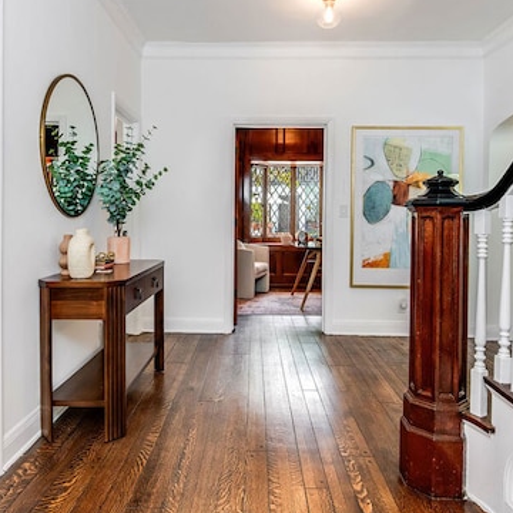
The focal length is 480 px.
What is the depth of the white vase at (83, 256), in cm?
236.9
